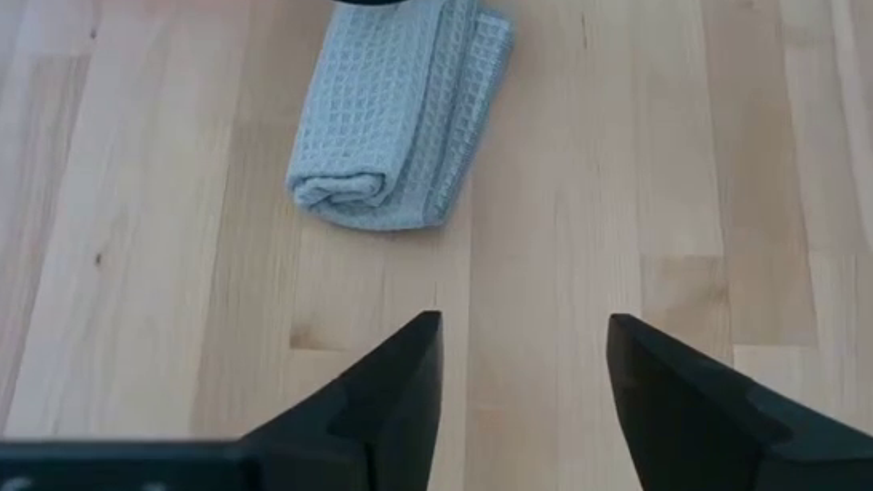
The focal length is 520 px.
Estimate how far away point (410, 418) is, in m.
0.076
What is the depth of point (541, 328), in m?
0.273
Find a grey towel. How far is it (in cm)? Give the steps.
Location: (414, 55)
Edge pixels: (316, 68), (483, 124)
Apparent size = sqrt((483 - 316)**2 + (124 - 68)**2) = 176 px
True size ~ 9.4 cm
Depth = focal length * true size / apparent size = 520 * 9.4 / 176 = 27.8 cm
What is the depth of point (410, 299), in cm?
27.7
